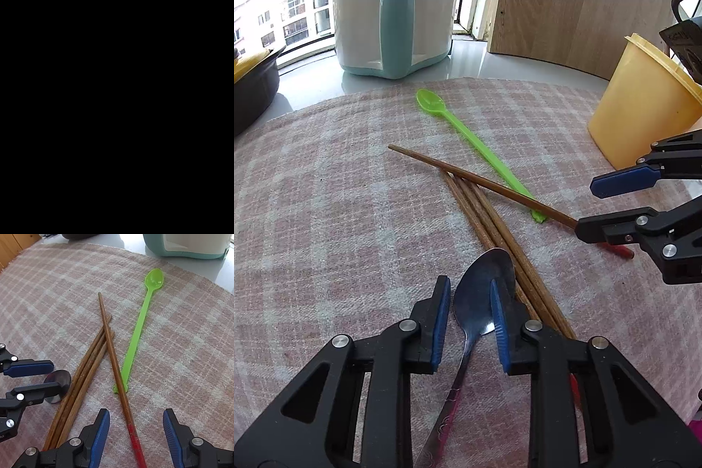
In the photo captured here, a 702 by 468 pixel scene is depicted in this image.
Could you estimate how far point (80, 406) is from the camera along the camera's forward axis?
0.149m

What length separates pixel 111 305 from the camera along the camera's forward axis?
19.1 centimetres

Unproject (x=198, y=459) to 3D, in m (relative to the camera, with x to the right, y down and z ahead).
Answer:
(0.039, 0.052, 0.053)

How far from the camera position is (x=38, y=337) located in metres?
0.198

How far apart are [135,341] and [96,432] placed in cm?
10.3

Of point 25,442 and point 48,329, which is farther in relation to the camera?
point 48,329

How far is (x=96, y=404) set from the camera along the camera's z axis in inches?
5.78

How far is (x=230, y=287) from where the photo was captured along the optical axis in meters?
0.176

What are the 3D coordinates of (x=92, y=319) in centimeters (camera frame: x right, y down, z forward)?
(-3.0, -4.0, 18.8)

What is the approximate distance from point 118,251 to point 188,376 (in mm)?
244

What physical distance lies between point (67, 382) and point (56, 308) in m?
0.120

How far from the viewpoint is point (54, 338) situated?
190 millimetres

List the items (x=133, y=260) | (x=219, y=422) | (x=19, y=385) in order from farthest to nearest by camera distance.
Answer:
(x=133, y=260)
(x=19, y=385)
(x=219, y=422)

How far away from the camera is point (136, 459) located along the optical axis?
0.385 feet

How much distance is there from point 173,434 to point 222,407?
0.277 ft

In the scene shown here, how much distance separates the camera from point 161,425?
12.6cm

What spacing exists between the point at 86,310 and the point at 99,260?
0.118 metres

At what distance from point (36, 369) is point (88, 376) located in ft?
0.204

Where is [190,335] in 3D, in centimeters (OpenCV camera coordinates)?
(7.9, -1.8, 15.4)

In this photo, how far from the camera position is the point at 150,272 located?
0.634ft

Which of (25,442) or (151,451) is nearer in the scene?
(151,451)

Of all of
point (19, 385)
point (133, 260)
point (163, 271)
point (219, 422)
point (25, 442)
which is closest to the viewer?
point (219, 422)

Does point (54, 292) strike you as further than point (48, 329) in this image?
Yes
